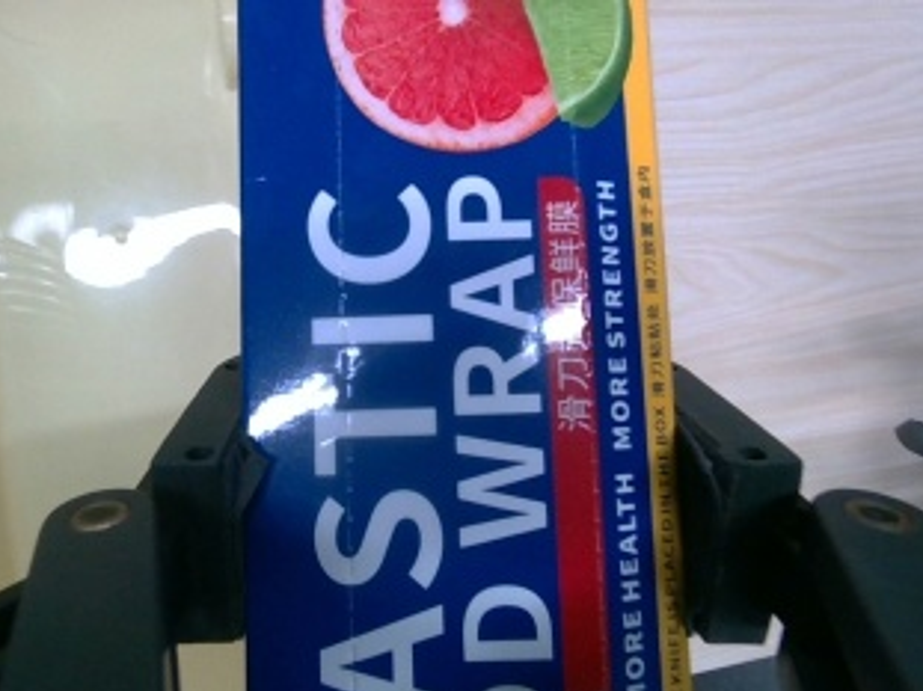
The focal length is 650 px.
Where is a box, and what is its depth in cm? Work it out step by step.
Location: (464, 550)
Endpoints: (243, 358), (665, 352)
Span in pixels = √((665 − 243)² + (358 − 352)²) = 422 px
True span ≈ 5.4 cm
Depth = focal length × true span / span in pixels = 650 × 5.4 / 422 = 8.3 cm
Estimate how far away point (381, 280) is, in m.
0.082
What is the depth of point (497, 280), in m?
0.082
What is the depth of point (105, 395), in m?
0.327
